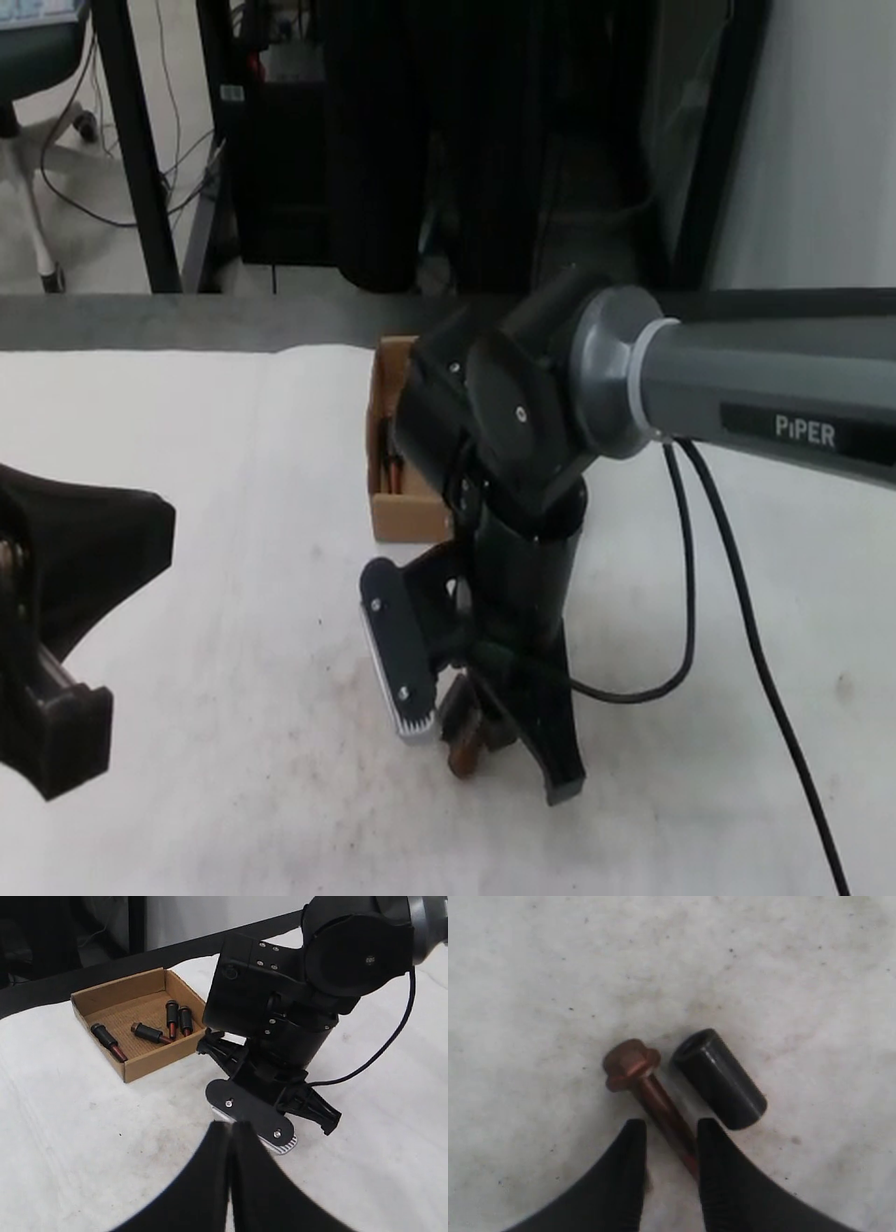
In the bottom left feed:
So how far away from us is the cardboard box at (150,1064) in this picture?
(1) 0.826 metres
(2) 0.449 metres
(2) 0.449 metres
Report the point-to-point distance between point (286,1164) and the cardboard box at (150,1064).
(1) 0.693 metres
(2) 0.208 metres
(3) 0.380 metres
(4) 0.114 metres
(2) 0.208 metres
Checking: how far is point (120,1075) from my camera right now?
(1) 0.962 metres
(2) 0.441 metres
(2) 0.441 metres
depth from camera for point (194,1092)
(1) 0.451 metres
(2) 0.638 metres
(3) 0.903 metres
(1) 0.451 metres
